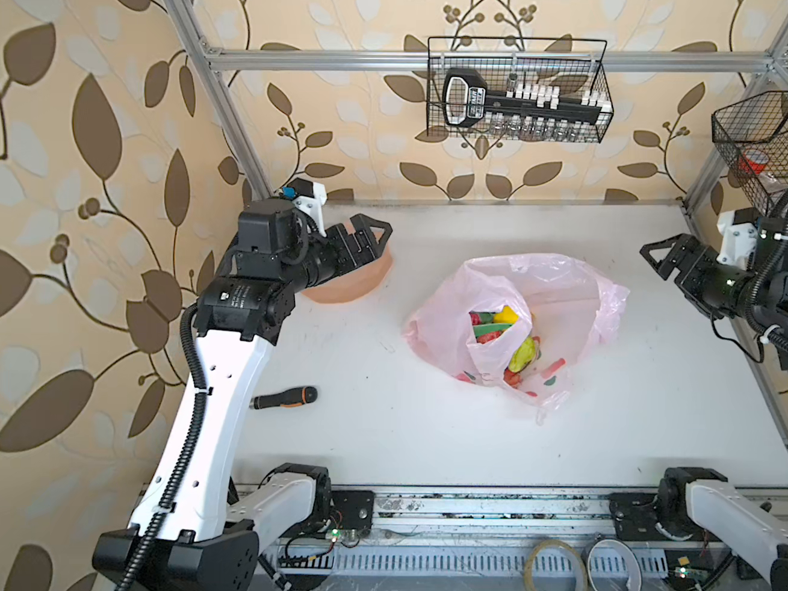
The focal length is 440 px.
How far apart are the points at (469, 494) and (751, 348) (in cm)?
71.3
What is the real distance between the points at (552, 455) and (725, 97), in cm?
86.9
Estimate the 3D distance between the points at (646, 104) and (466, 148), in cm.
43.3
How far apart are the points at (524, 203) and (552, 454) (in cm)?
65.2
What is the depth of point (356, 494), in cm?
77.8
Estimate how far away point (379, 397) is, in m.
1.21
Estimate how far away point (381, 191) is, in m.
1.24
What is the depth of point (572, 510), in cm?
76.2
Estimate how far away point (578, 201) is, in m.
1.25
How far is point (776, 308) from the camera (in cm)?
45.9
